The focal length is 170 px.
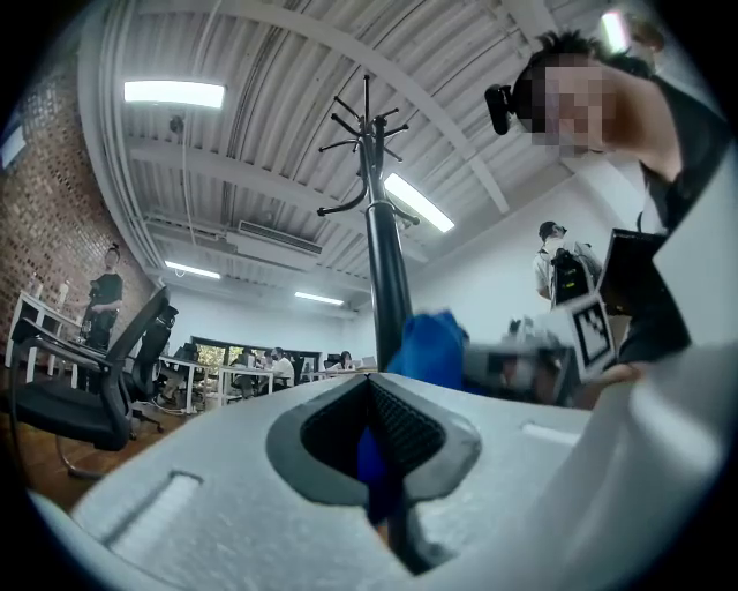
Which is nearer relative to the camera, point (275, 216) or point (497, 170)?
point (497, 170)

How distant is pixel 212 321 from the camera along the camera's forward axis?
3558 mm

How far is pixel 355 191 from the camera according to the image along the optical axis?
89.87 inches

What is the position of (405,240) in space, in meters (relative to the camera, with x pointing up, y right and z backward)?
(0.931, 0.674, -3.125)

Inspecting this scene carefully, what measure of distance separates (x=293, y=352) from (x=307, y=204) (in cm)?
409.9

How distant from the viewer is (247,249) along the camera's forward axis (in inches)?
105.56

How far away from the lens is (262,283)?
14.497 feet

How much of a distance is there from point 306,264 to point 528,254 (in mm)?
3758

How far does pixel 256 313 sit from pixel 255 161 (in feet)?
12.763

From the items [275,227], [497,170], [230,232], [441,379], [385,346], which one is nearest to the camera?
[441,379]

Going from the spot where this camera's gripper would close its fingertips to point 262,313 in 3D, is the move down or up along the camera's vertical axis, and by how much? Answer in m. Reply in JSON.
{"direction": "down", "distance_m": 0.591}

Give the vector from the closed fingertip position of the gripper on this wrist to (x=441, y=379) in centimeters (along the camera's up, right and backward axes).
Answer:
(-1.2, 4.5, -0.5)

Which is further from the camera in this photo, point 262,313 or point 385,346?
point 262,313

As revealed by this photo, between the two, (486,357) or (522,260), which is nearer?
(486,357)

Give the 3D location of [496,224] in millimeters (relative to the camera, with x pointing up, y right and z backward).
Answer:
(1084, 2085, -2368)

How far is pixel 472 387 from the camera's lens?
11.8 cm

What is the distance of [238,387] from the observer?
2767 mm

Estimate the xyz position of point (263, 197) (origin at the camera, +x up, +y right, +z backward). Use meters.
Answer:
(1.388, -1.580, -2.181)

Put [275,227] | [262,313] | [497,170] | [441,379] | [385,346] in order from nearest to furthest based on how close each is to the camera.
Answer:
[441,379]
[385,346]
[497,170]
[275,227]
[262,313]

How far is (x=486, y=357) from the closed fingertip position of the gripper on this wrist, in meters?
0.084

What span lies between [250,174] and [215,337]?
13.356 feet

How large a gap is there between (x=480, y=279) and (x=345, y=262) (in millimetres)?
2735

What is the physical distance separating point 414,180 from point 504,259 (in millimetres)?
1782

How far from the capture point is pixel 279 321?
4644mm

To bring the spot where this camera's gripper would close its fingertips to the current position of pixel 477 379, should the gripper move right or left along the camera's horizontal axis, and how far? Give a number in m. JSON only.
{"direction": "right", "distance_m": 0.078}

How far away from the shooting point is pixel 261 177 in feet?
5.715

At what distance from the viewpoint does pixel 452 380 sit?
0.114m
